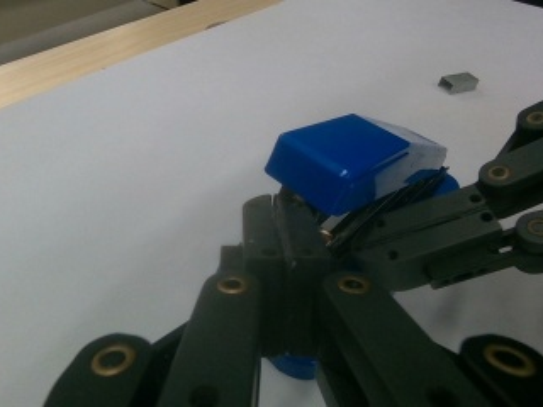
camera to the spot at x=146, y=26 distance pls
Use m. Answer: about 0.359 m
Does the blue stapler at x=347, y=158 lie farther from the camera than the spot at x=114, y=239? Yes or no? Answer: no
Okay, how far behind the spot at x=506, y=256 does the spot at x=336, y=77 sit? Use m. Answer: about 0.171 m
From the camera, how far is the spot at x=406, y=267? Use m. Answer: about 0.099 m
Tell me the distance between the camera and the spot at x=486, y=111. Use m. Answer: about 0.266 m
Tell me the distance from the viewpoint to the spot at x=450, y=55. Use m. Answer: about 0.321 m
